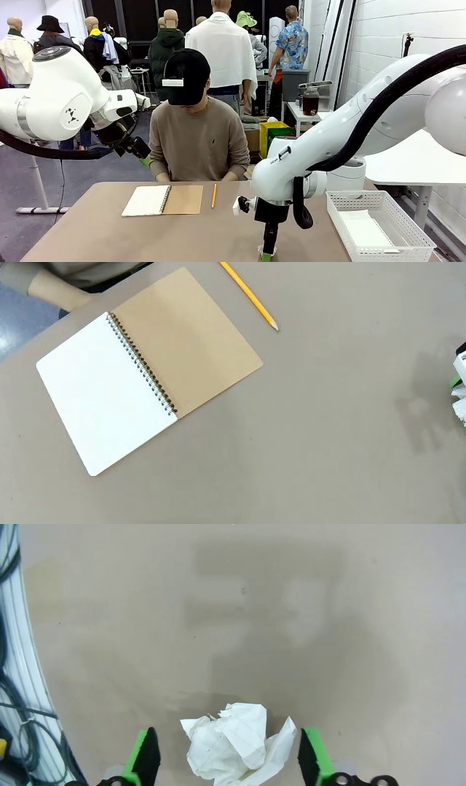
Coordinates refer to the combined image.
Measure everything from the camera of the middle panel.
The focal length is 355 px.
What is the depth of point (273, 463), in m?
0.434
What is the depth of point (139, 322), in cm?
50.7
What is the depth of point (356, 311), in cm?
45.2
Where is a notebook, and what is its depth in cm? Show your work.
Position in the image: (148, 364)
Endpoints: (60, 420), (222, 313)
Apparent size = √((222 - 60)² + (420 - 313)²) = 194 px
Real size ≈ 28.0 cm
Distance = focal length · real size / apparent size = 355 · 28.0 / 194 = 51.2 cm
